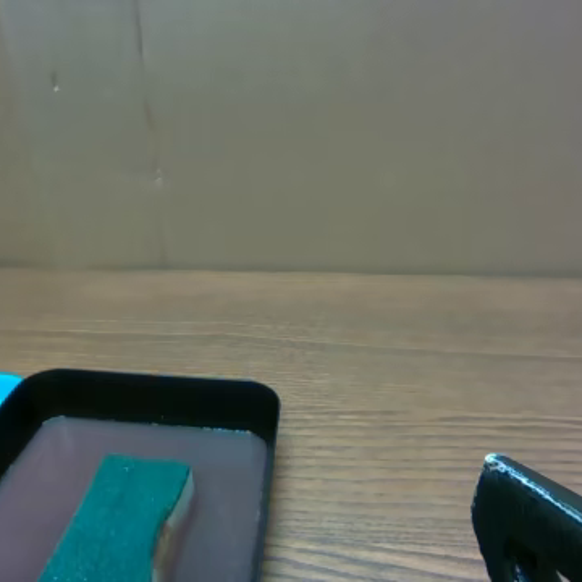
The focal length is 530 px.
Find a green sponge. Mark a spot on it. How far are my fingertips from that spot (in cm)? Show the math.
Where the fingertips would meet: at (218, 481), depth: about 9.5 cm
Green sponge: at (115, 544), depth: about 25.8 cm
Ahead = object depth - fingertip depth = 25.8 - 9.5 = 16.3 cm
Right of the fingertips: about -5.1 cm
Down from the fingertips: about 9.1 cm
Total distance = sqrt(ahead^2 + right^2 + down^2) = sqrt(16.3^2 + (-5.1)^2 + 9.1^2) = 19.4 cm
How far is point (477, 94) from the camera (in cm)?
51.4
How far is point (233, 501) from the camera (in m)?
0.32
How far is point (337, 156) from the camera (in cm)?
56.4
